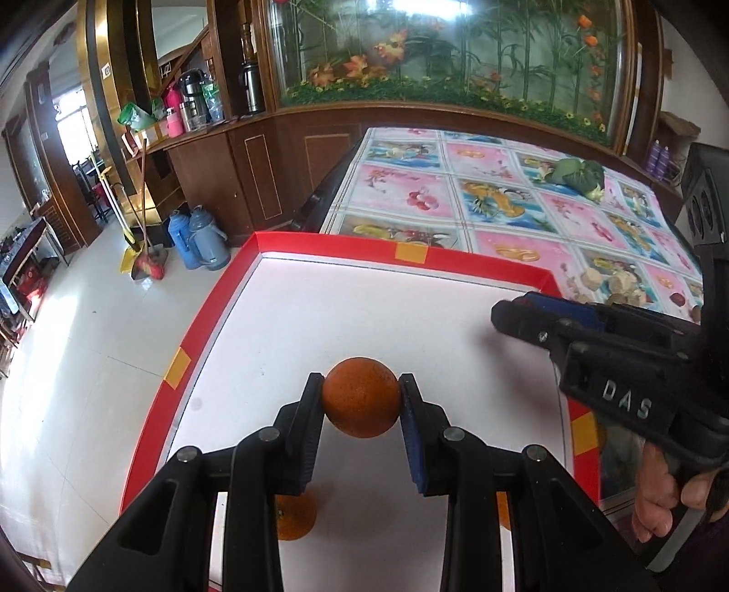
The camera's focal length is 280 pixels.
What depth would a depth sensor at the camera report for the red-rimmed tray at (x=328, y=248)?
It's about 0.225 m away.
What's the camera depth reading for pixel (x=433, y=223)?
It's about 0.292 m away.
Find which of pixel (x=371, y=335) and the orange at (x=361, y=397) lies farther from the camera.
Pixel (x=371, y=335) is more distant.
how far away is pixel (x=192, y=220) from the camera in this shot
The camera is 1.219 m from pixel (x=192, y=220).
